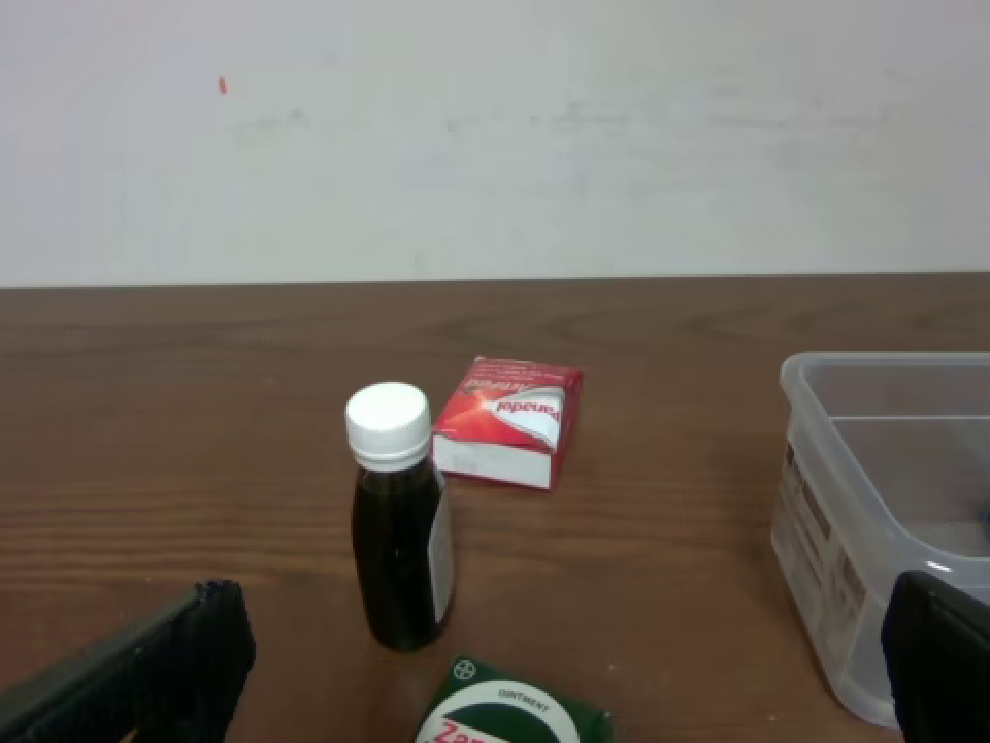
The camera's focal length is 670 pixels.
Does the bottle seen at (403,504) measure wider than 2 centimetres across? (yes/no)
yes
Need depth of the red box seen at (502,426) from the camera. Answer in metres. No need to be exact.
0.37 metres
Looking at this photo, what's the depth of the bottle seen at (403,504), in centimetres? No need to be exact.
25 centimetres
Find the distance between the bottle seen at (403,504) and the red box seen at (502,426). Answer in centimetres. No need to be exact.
12 centimetres
